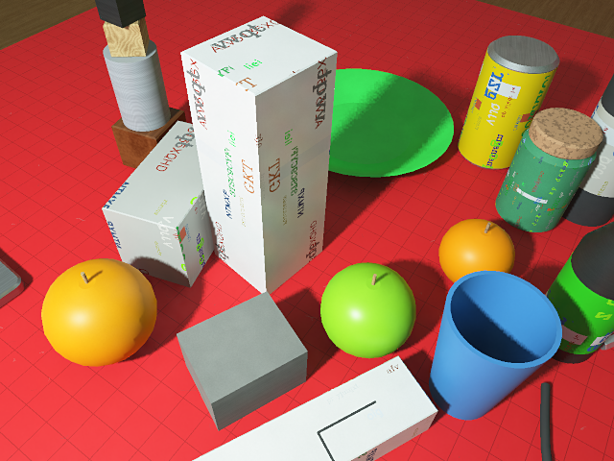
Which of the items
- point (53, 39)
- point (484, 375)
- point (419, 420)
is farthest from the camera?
point (53, 39)

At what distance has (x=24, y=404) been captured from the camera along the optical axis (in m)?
0.361

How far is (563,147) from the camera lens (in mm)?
409

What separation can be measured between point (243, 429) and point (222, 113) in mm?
215

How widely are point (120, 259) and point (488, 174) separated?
0.381 metres

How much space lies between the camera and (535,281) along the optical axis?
0.446 meters

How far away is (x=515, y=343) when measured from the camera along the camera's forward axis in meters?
0.343

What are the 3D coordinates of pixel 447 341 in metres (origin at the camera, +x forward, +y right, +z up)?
(0.309, 0.086, -0.068)

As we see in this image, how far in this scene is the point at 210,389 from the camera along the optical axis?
1.064 ft

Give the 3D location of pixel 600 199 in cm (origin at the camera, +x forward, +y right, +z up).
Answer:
(46.7, 27.0, 2.9)

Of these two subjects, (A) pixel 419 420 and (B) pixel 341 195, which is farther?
(B) pixel 341 195

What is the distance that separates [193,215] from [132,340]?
104 mm

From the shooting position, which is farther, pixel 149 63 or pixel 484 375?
pixel 149 63

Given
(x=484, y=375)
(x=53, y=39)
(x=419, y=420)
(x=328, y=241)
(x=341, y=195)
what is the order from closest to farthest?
(x=484, y=375) → (x=419, y=420) → (x=328, y=241) → (x=341, y=195) → (x=53, y=39)

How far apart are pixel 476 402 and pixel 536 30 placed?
2.111ft

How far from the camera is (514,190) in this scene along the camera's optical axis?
46.2cm

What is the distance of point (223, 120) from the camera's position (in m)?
0.320

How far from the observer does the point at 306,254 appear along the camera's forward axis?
440 mm

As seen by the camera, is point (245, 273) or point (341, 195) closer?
point (245, 273)

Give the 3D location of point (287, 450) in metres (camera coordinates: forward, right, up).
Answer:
(0.312, -0.012, -0.135)

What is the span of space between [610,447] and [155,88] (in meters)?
0.464

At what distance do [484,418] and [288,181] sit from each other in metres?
0.219

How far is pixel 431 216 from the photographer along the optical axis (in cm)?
49.7
